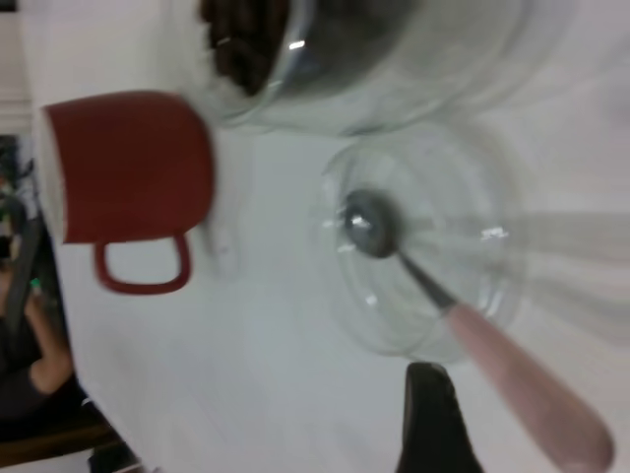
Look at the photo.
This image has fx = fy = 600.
<question>which is nearer, the spot at [469, 136] or the red cup near [128, 163]</question>
<answer>the spot at [469, 136]</answer>
<question>Estimate the camera's range to the spot at [158, 124].</question>
<answer>13.6 inches</answer>
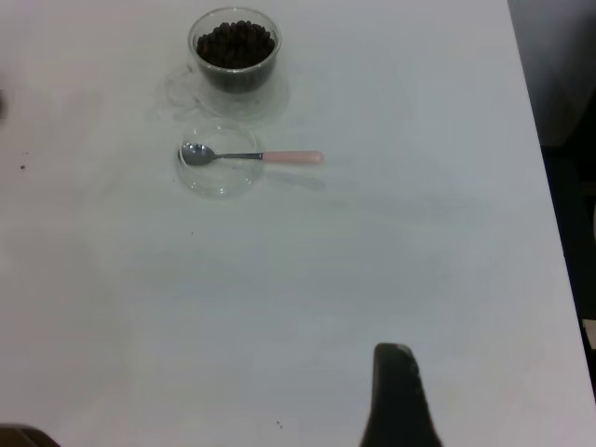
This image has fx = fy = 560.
<question>Estimate the camera's range to the lid near [219, 178].</question>
<answer>21.6 inches</answer>
